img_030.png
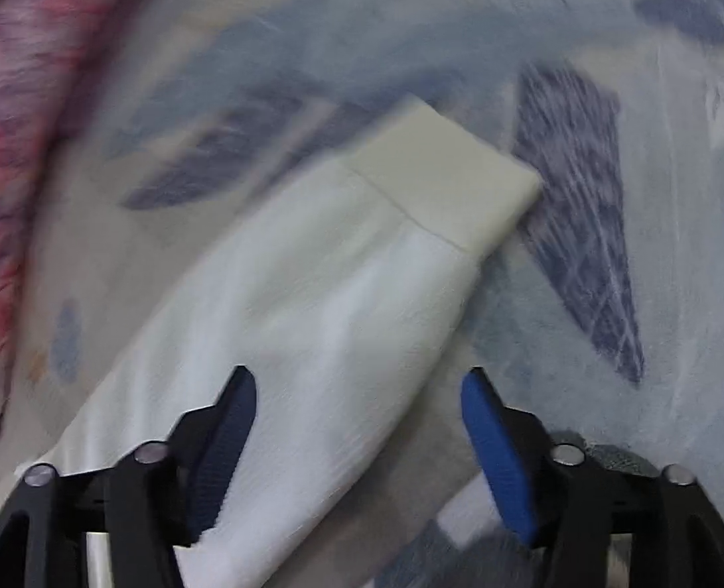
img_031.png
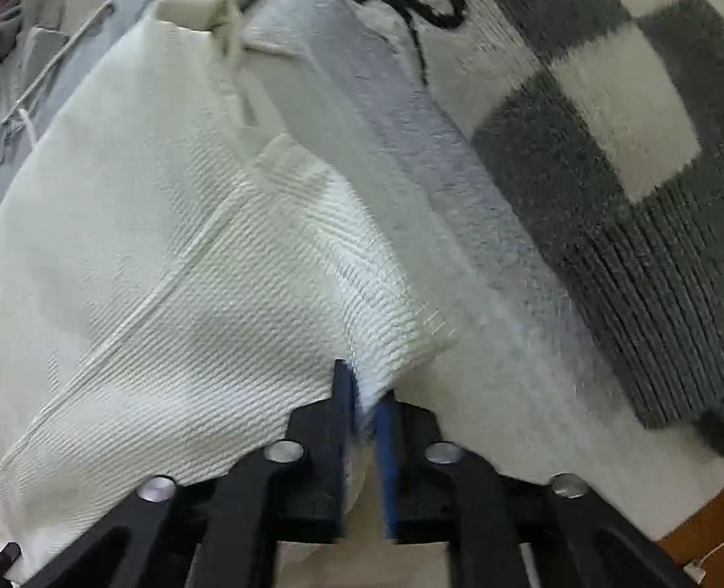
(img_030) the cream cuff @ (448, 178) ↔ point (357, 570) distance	7.7 inches
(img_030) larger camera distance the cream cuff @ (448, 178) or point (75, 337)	point (75, 337)
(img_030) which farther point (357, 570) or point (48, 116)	point (48, 116)
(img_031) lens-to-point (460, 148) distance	5.9 inches
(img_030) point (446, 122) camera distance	7.6 inches
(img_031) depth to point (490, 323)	5.6 inches
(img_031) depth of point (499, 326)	5.6 inches
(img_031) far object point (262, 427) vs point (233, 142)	point (233, 142)
